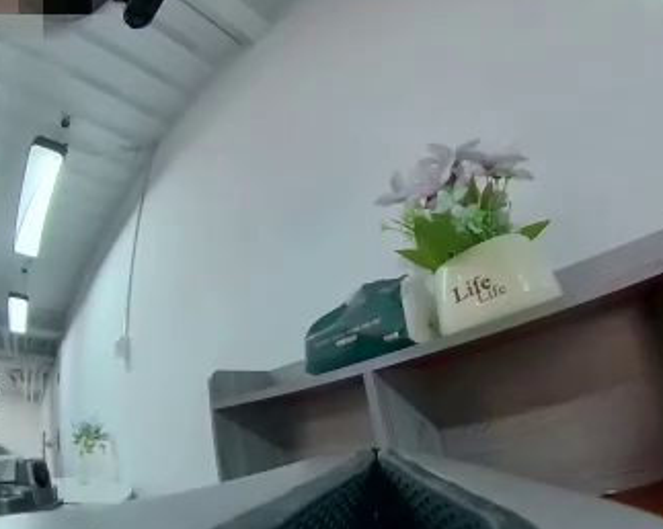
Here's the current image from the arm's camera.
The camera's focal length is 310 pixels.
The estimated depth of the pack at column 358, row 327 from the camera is 34.4 centimeters.
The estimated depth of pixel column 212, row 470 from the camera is 64.8 centimeters.
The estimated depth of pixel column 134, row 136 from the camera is 180.6 centimeters.
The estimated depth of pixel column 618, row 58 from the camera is 30.1 centimeters.
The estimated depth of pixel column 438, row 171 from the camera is 27.6 centimeters.
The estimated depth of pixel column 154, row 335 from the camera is 103.8 centimeters.
